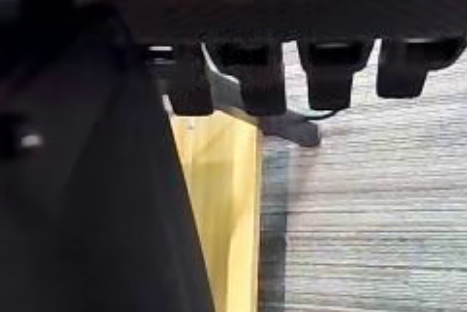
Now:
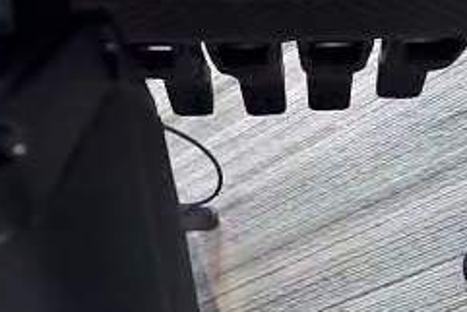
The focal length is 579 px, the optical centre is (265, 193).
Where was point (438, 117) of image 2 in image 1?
out of view
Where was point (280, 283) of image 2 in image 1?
[356, 225]
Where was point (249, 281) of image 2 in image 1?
[326, 211]
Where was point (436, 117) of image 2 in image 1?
out of view
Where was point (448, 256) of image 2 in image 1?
out of view
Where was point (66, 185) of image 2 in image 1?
on the gripper
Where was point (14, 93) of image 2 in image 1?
on the gripper
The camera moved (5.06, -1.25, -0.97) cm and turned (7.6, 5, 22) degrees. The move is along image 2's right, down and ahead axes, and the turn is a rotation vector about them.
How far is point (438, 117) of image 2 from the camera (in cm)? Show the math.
In image 1: out of view, so can't triangulate
Depth by eye ≈ 56.2 cm
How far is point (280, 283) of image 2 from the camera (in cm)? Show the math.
In image 1: (356, 225)
Lens distortion: small
Corrected for the turn = (356, 225) rotated by (-7.6, -5, -22) degrees = (327, 273)
Disparity in x = 327 - 280 = 47 px
Pixels from centre = 327 - 265 = 62 px
Depth = (focal length * move right - pixels from centre * move ahead) / disparity = (579 * 5.06 - 62 * (-0.97)) / 47 = (2929.74 - (-60.14)) / 47 = 2989.88 / 47 = 63.6 cm
